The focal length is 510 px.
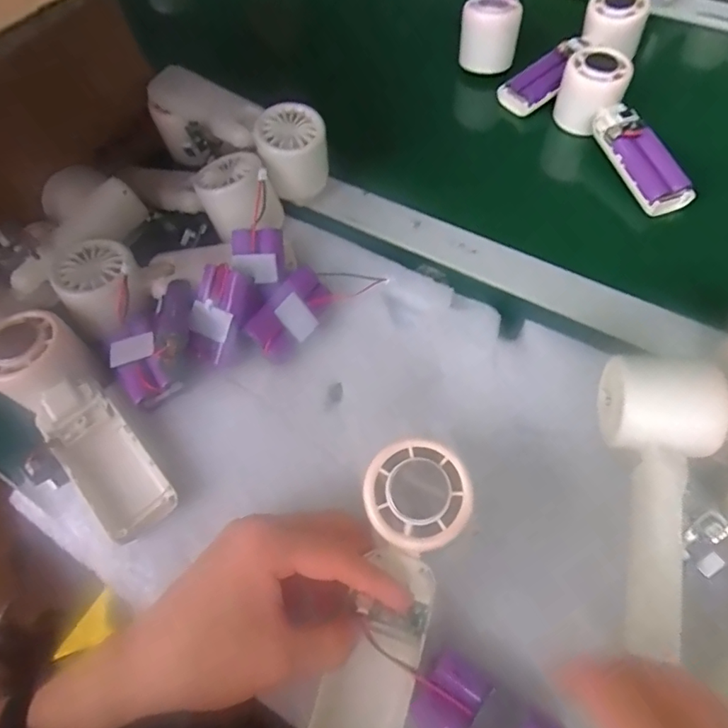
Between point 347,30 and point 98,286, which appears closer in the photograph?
point 98,286

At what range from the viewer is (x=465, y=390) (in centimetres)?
35.2

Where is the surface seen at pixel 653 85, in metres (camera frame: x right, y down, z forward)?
(0.402, -0.387, 0.688)

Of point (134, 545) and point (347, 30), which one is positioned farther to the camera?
point (347, 30)

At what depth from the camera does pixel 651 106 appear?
0.697 m

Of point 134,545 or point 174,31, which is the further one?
point 174,31

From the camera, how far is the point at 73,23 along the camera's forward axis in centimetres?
29.0

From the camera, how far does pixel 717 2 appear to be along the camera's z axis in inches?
21.38

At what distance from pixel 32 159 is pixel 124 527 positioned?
27.0 centimetres

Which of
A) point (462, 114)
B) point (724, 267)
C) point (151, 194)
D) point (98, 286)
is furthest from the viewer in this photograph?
point (724, 267)

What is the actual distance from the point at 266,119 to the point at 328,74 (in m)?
0.760

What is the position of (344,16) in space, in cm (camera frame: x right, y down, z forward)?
(-3.2, -60.0, 87.1)

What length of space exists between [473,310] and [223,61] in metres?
0.862

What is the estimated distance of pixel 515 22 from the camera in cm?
48.3

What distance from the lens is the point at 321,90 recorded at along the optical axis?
107.7 centimetres

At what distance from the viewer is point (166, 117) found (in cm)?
43.6

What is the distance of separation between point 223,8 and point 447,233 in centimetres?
68.5

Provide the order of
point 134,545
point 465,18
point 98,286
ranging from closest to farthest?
point 134,545
point 98,286
point 465,18

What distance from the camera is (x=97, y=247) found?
36.7 centimetres

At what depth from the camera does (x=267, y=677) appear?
0.751ft

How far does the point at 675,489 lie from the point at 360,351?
20.6cm

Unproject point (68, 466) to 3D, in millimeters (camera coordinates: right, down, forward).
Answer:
(-183, 64, 325)

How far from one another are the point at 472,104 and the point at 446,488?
0.451m
